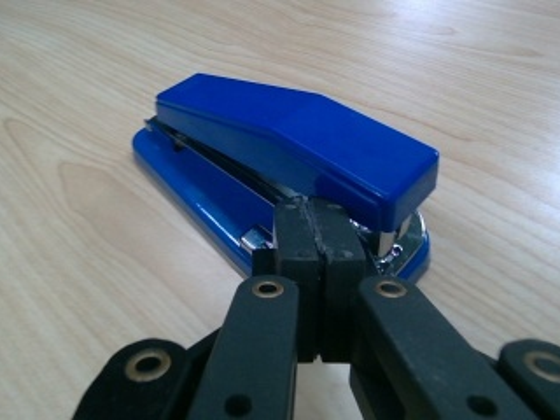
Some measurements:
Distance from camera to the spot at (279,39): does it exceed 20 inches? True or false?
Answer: false
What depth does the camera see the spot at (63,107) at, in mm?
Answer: The camera is 213 millimeters from the spot at (63,107).
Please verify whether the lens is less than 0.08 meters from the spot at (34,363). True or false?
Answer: false
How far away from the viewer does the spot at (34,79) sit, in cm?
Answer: Close to 23.4 centimeters.
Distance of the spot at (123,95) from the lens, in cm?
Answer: Around 21.8 centimeters.
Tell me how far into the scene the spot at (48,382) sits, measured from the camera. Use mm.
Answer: 120 millimeters from the camera.
